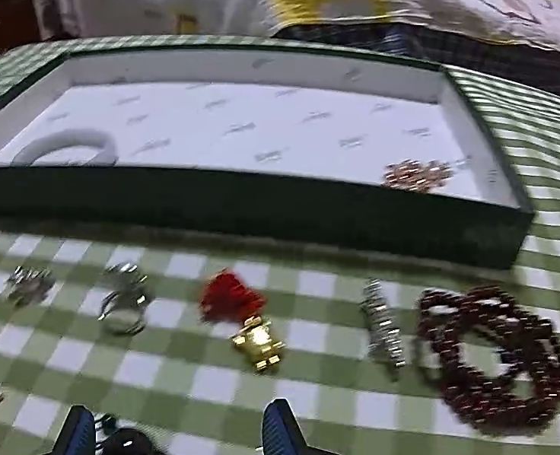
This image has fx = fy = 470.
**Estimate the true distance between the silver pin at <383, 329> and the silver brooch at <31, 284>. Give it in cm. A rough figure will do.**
15 cm

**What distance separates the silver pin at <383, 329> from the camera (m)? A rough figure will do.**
0.17 m

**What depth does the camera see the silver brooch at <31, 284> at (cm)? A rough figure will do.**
19 cm

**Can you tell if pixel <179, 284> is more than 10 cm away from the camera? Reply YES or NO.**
YES

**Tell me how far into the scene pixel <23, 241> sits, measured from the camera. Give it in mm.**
213 mm

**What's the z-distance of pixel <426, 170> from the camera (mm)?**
243 mm

